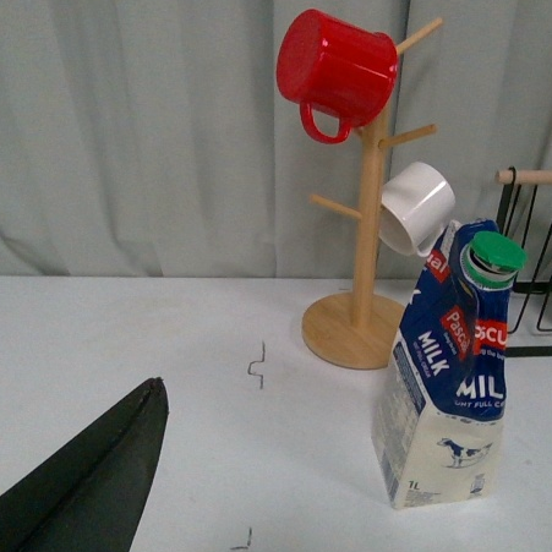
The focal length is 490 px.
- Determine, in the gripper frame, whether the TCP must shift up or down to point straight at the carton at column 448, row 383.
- down
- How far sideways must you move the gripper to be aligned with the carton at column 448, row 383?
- right 7.5 cm
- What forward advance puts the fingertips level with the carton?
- 15.3 cm
